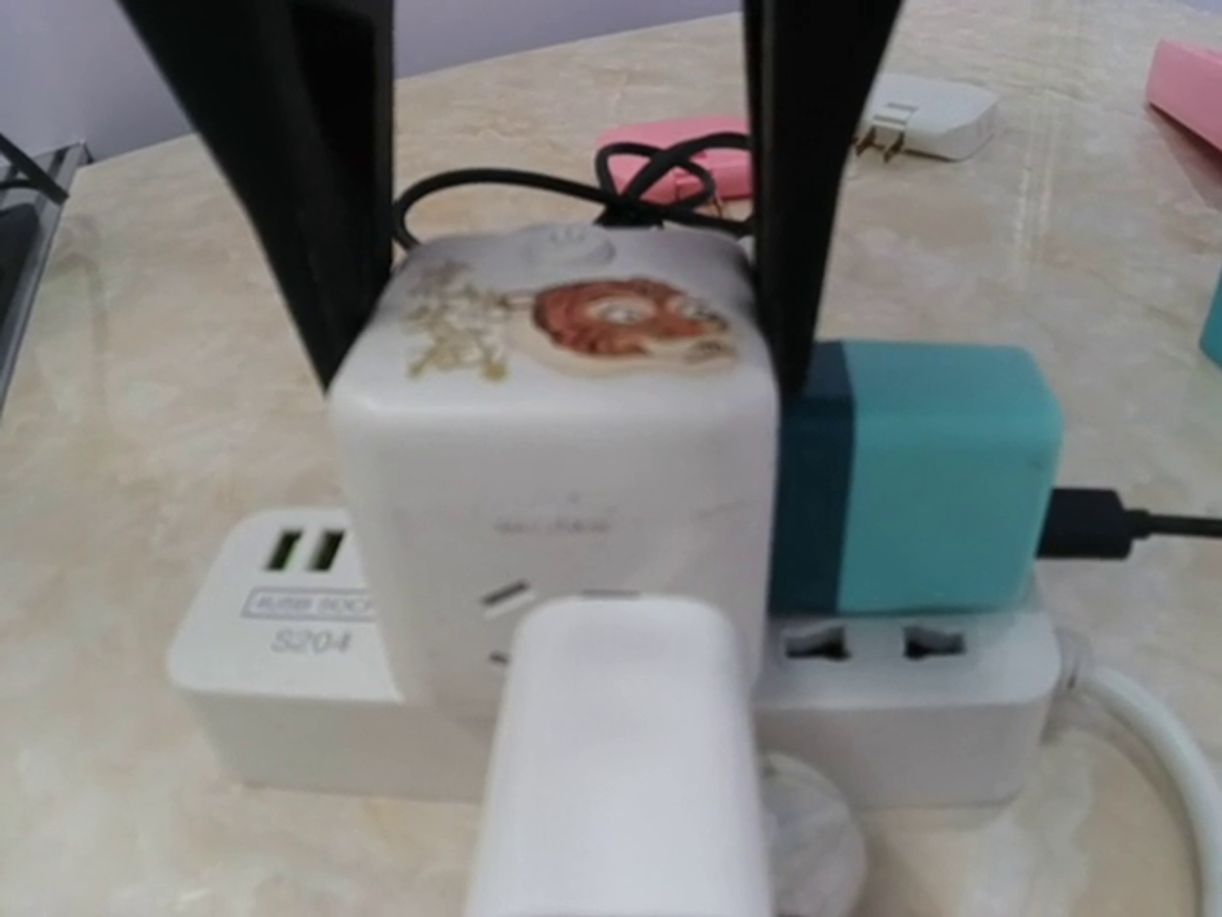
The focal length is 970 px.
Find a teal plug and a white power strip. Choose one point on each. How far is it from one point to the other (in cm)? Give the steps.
Teal plug: pixel (919, 447), depth ≈ 13.6 cm
White power strip: pixel (919, 711), depth ≈ 14.8 cm
Difference in the image plane ≈ 4.2 cm
Depth difference = 14.8 - 13.6 = 1.2 cm
Straight-line distance = √(difference in the image plane² + depth difference²) = √(4.2² + 1.2²) = 4.4 cm
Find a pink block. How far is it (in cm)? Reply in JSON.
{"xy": [1186, 75], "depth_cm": 36.2}
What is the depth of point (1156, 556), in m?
0.202
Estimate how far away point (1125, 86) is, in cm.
44.0
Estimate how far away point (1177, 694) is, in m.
0.174
